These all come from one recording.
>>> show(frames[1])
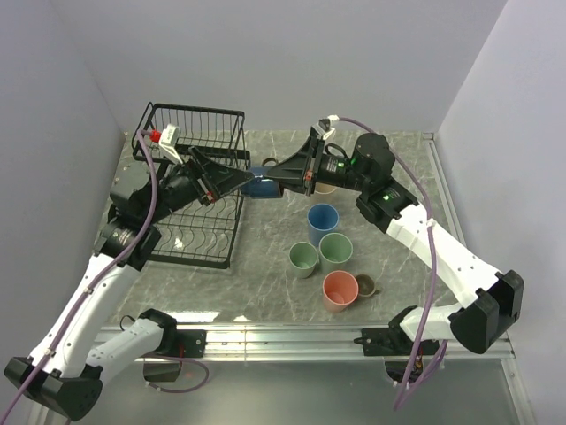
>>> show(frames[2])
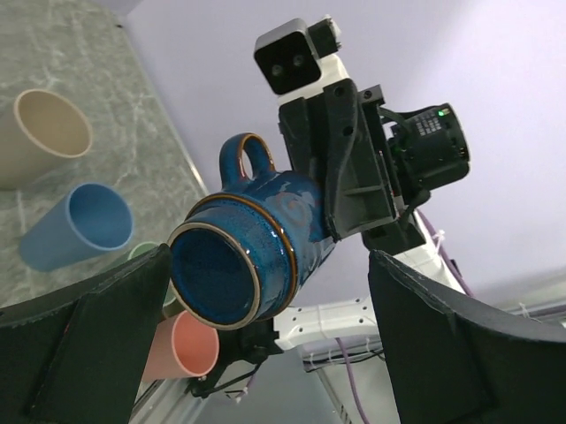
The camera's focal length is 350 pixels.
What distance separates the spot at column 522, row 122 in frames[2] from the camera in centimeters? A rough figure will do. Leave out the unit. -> 69
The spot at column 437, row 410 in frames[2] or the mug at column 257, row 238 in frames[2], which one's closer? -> spot at column 437, row 410 in frames[2]
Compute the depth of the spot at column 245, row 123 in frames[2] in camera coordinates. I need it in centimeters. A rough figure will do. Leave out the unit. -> 84
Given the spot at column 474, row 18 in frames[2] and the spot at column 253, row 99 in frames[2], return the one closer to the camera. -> spot at column 474, row 18 in frames[2]
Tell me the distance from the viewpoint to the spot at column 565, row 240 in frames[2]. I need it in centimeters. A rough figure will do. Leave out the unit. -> 74
